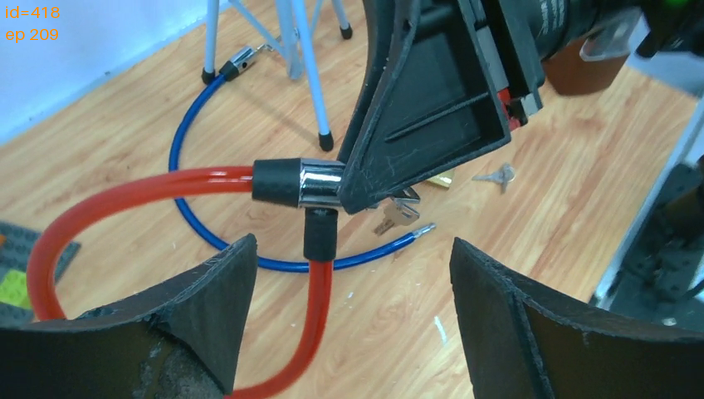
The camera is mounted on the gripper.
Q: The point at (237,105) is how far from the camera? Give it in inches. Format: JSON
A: {"answer_in": 20.7}
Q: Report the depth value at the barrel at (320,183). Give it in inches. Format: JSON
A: {"answer_in": 6.4}
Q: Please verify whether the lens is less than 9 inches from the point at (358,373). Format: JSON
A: {"answer": false}
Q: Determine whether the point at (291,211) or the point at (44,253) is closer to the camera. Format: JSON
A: {"answer": "point at (44,253)"}
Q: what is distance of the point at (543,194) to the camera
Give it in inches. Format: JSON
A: {"answer_in": 18.5}
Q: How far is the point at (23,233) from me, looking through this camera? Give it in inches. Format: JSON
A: {"answer_in": 16.5}
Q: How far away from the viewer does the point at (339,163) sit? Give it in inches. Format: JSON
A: {"answer_in": 6.8}
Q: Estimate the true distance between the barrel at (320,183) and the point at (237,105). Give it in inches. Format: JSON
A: {"answer_in": 16.5}
